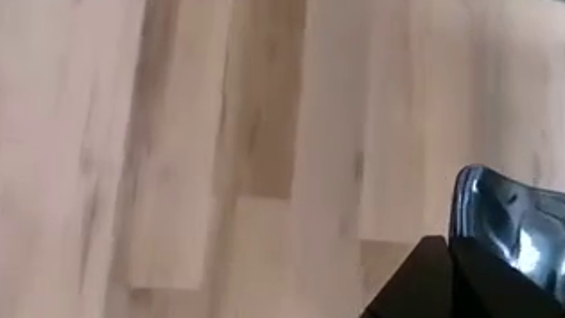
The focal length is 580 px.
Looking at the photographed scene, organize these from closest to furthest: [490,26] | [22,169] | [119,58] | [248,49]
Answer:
1. [22,169]
2. [119,58]
3. [248,49]
4. [490,26]

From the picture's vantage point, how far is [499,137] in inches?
15.20

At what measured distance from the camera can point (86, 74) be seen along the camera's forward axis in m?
0.306

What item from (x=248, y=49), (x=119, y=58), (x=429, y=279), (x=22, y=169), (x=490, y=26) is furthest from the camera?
(x=490, y=26)

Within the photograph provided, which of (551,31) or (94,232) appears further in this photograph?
(551,31)

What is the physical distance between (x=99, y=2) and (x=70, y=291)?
0.141 metres

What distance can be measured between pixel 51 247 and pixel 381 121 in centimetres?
18.8

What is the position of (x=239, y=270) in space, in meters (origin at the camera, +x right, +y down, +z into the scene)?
(-0.021, 0.059, 0.317)

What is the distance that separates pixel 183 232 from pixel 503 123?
22.6 centimetres

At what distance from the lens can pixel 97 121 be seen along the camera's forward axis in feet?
1.000

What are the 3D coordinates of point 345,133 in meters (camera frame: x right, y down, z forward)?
(0.039, -0.015, 0.348)

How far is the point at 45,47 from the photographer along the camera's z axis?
0.302 m

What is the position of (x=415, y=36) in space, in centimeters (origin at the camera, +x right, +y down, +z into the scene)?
(8.7, -8.0, 37.3)

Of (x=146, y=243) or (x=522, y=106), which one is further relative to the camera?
(x=522, y=106)

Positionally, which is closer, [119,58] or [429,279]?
[429,279]

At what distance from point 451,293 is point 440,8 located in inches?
13.35

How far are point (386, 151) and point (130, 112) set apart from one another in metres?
0.147

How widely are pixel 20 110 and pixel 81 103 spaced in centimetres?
2.5

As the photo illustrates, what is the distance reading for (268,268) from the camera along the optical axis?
322mm

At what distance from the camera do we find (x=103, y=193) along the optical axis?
0.302 metres

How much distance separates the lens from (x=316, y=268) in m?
0.331

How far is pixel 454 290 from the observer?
82 mm

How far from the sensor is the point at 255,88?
33.3cm
